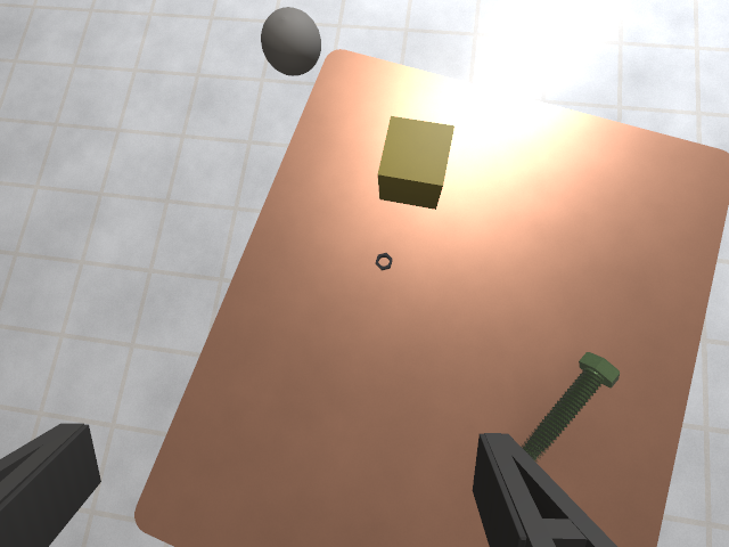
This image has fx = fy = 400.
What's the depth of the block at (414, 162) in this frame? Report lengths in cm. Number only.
22.5
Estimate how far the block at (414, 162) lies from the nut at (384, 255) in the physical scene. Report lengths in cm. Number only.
5.9
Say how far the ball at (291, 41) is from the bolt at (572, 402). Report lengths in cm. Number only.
27.0
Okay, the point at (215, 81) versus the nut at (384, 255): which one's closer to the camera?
nut at (384, 255)
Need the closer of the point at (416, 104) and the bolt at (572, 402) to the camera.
bolt at (572, 402)
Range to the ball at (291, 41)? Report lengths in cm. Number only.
25.0
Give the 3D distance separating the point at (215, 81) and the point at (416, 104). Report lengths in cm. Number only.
14.7
